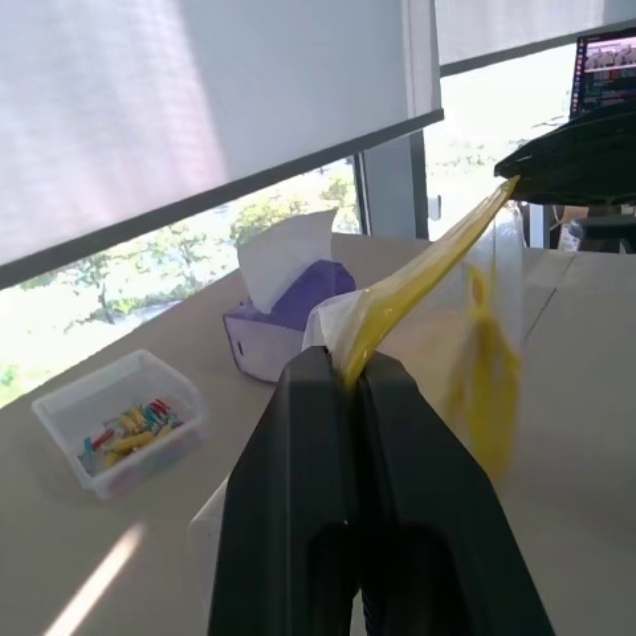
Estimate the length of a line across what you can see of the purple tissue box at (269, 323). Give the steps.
True size: about 12.3 cm
Edges: (236, 363), (325, 260)
Size in the image = sqrt((325 - 236)^2 + (363 - 260)^2) = 136 px
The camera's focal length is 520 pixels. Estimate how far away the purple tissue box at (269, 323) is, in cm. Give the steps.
Depth = focal length * true size / size in the image = 520 * 12.3 / 136 = 47.0 cm
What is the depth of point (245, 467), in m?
0.069
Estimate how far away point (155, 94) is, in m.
0.755
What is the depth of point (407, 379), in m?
0.079
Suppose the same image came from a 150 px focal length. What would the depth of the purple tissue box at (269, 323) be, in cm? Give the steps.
Depth = focal length * true size / size in the image = 150 * 12.3 / 136 = 13.6 cm
